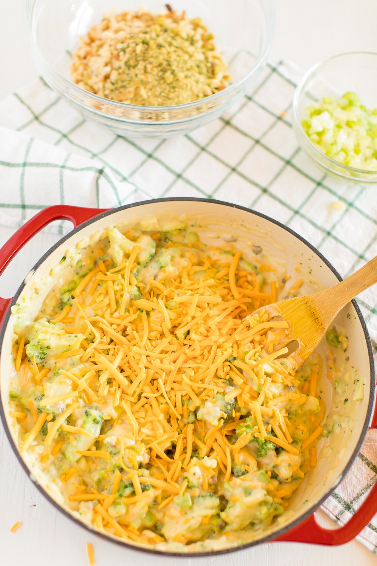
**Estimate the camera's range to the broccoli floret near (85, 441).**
0.582 m

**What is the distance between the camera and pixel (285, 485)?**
0.587 m

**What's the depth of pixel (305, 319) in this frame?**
0.623 m

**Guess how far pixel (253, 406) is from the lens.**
0.585 m

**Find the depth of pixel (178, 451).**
0.587 m

